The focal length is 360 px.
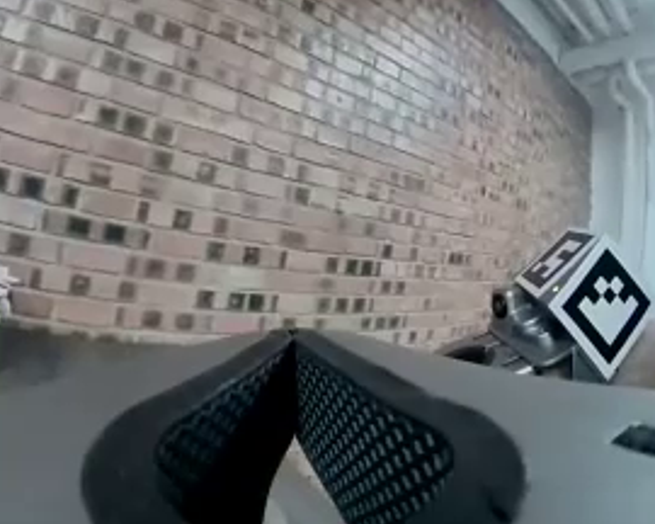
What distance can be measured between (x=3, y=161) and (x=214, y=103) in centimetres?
48.8

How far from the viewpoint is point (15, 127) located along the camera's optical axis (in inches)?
21.68

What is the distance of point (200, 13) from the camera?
0.705m

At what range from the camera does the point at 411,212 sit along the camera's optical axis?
1277 millimetres

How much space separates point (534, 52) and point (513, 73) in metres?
0.426

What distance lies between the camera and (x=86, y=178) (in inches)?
26.09

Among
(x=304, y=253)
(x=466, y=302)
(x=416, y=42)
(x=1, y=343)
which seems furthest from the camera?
(x=466, y=302)

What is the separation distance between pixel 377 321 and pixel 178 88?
3.100 ft

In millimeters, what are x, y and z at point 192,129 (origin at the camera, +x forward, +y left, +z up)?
(773, 314, 294)

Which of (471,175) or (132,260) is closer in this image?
(132,260)

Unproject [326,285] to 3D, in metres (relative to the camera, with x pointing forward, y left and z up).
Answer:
(1.105, 0.003, -0.068)

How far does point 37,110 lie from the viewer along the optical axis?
566 mm

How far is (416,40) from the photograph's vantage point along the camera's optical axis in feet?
3.819

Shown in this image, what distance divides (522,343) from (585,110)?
325.1 centimetres

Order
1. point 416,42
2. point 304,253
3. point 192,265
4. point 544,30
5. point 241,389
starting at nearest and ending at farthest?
point 241,389 → point 192,265 → point 304,253 → point 416,42 → point 544,30

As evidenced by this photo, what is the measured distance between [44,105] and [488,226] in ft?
5.550

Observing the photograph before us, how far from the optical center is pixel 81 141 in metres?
0.636

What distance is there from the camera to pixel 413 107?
1.205 m

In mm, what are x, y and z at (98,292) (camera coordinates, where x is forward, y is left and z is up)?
(734, 488, -91)

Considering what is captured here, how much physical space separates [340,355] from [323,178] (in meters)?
0.958

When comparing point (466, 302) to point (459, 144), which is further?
point (466, 302)

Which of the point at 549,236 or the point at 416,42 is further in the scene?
the point at 549,236

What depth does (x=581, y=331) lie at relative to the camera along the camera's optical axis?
20.5 centimetres
